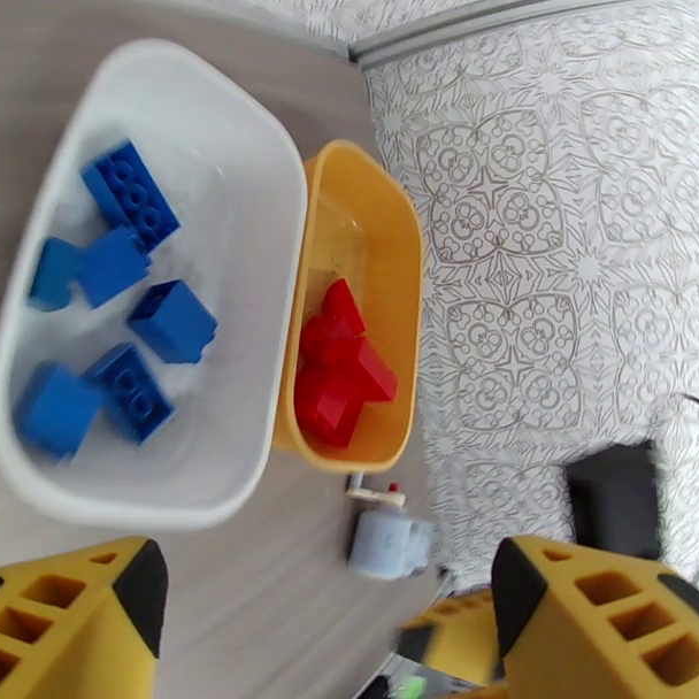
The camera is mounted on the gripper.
**Quick check: fingertips to the yellow bin near (354, 259), along the approach axis, how far? Reply in plain English.**
About 15.4 in.

**left or right to line up w/ the yellow bin near (354, 259)? Reply in plain English.**
Easy: right.

